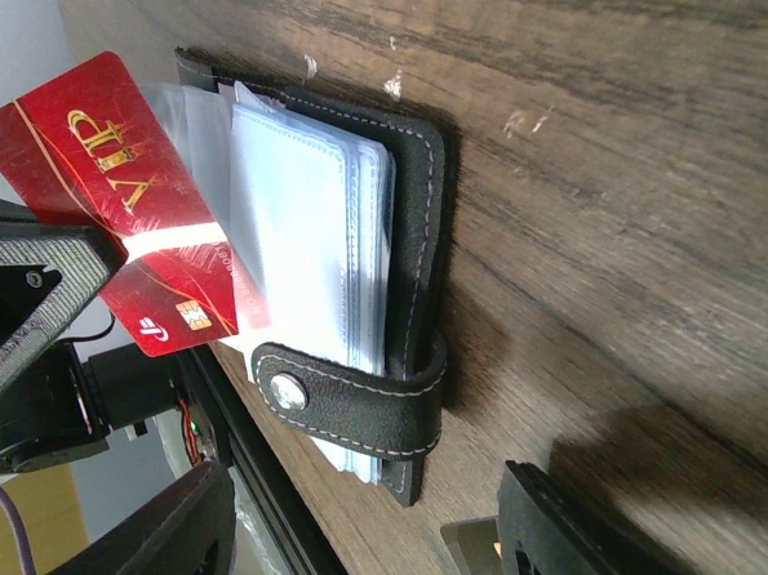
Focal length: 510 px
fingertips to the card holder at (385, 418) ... 1.4 cm
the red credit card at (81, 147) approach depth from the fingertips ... 6.6 cm
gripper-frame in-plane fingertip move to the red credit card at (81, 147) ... 7.6 cm left / 5.4 cm up
